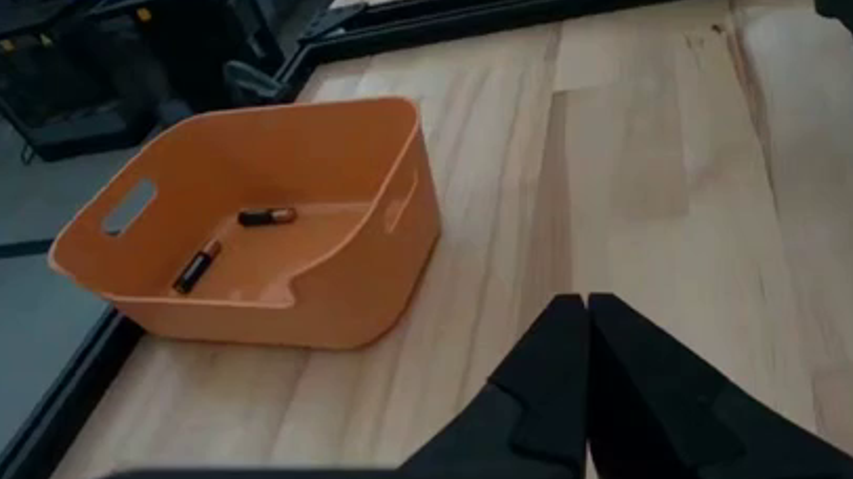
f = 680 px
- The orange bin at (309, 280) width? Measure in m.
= 0.218
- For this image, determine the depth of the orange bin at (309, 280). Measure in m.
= 0.316
